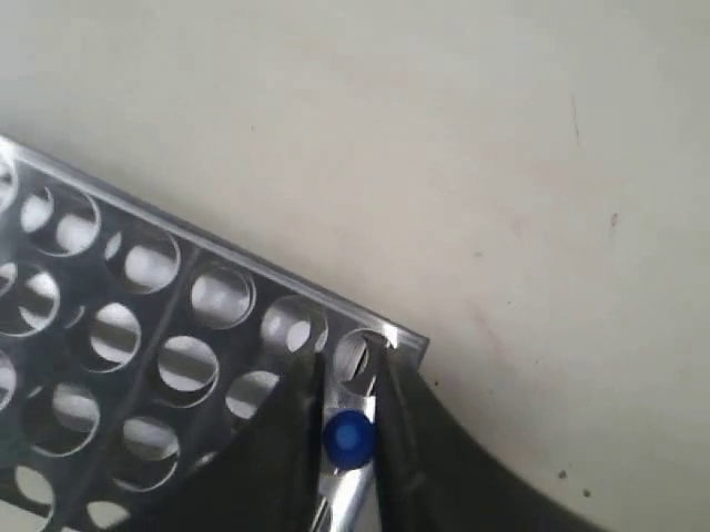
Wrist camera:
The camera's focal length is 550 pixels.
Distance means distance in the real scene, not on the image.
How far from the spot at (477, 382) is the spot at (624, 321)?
92 mm

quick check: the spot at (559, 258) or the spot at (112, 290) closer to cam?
the spot at (112, 290)

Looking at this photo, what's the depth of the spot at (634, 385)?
299 mm

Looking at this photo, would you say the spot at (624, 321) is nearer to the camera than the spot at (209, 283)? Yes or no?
no

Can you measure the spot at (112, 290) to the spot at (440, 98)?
199 mm

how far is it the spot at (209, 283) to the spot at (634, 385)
241 mm

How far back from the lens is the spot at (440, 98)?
297 mm

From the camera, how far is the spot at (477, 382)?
282 mm

